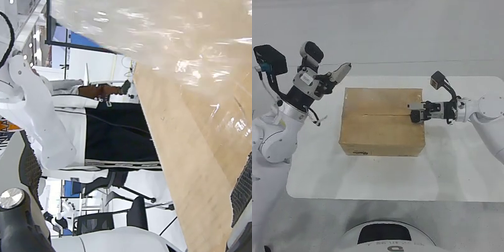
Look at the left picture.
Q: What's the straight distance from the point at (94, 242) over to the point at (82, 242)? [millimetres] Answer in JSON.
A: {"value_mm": 25}
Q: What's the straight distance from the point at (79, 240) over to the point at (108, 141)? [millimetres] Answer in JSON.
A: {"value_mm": 522}
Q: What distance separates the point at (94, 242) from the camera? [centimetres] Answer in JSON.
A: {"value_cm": 53.5}
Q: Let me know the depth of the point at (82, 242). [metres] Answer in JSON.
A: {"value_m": 0.536}
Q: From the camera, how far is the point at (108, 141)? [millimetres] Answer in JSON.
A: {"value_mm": 1029}
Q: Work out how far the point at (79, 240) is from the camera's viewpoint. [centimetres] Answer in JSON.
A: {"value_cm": 54.1}
